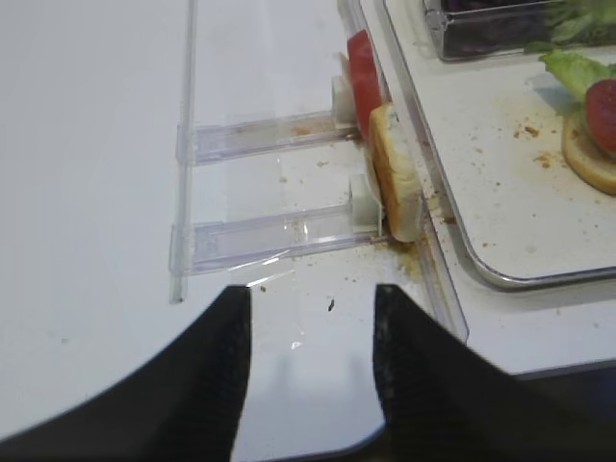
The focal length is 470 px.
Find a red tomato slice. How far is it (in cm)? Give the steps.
Position in the image: (602, 93)
Opposite edges: (601, 82), (601, 146)
Size in the image = 146 − 82 = 64 px
Actual size ≈ 4.5 cm
Depth = focal length × actual size / size in the image = 470 × 4.5 / 64 = 33.0 cm
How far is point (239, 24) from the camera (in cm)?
50.1
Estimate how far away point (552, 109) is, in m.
0.384
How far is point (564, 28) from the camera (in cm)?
41.6
